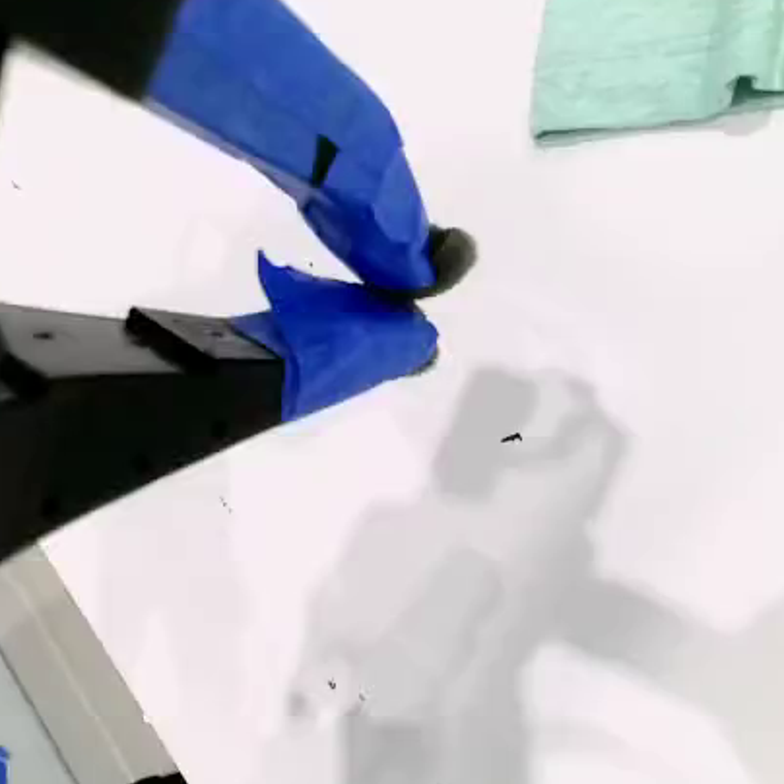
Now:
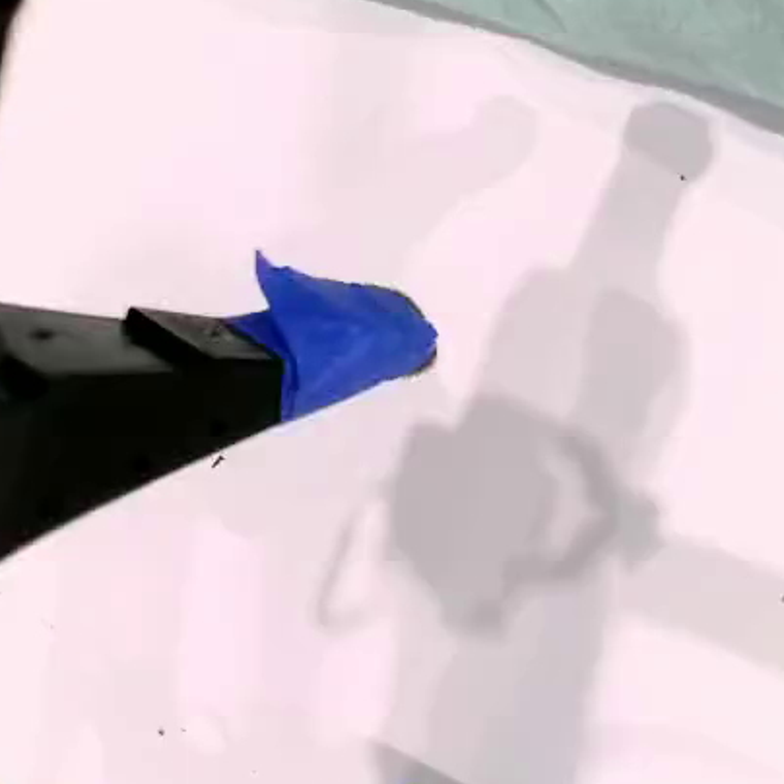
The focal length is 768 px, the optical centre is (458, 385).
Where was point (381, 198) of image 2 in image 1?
out of view
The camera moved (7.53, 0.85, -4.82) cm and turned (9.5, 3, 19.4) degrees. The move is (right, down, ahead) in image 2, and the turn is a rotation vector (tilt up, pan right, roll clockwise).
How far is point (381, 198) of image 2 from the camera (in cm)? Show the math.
In image 1: out of view, so can't triangulate
Depth ~ 16.3 cm
